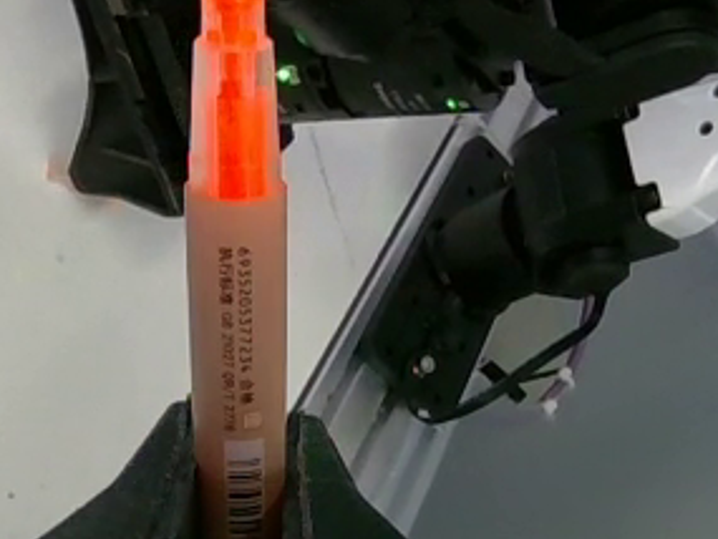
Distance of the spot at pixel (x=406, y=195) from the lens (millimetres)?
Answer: 611
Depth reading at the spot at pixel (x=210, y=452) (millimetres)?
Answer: 113
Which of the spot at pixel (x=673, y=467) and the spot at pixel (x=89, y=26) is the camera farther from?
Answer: spot at pixel (x=673, y=467)
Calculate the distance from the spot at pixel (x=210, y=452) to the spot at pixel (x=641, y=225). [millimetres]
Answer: 396
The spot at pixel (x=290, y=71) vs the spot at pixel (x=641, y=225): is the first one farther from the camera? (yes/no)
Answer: no
